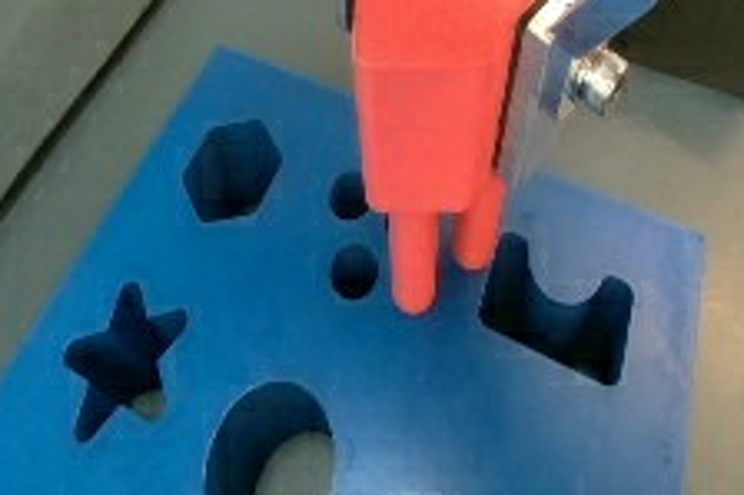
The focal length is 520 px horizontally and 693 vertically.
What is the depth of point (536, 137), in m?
0.13
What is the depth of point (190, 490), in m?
0.17
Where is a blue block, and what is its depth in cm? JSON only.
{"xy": [533, 423], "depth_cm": 17.2}
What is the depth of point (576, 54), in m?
0.11
